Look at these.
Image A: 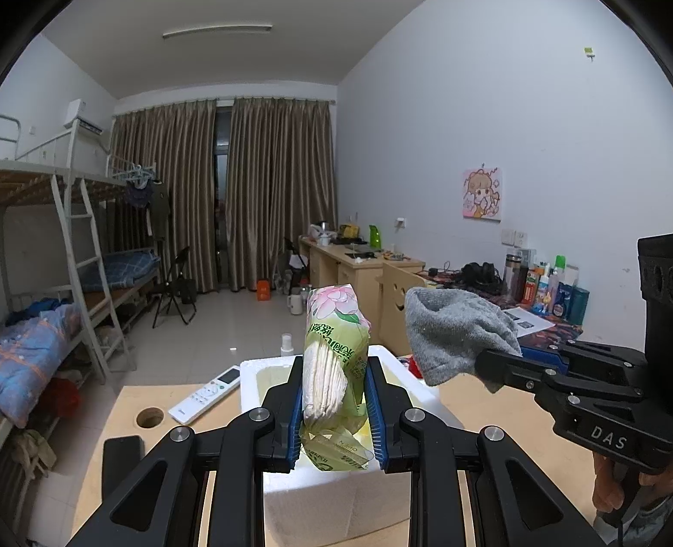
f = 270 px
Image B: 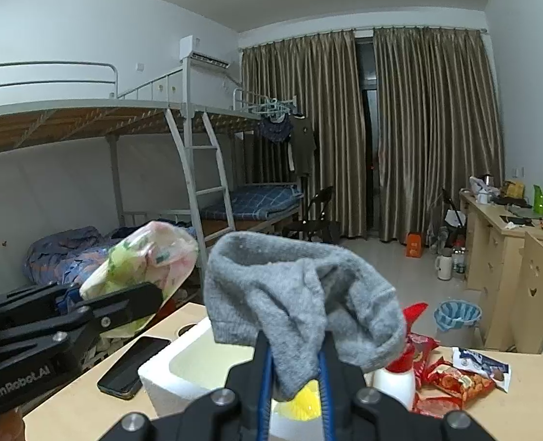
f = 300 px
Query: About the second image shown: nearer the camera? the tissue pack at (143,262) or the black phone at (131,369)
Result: tissue pack
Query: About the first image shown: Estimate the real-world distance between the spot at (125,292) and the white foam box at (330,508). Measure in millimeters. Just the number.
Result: 2634
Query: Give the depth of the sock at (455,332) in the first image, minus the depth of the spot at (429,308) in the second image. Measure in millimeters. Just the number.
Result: -1708
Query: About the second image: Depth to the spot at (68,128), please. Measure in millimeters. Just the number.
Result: 1621
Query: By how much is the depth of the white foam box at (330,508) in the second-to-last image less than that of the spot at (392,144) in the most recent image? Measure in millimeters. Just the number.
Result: 3023
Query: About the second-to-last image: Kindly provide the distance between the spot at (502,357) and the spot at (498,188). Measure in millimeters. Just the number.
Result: 1399
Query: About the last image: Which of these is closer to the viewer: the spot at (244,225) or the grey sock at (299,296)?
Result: grey sock at (299,296)
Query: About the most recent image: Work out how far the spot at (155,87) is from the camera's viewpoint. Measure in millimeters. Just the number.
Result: 2687
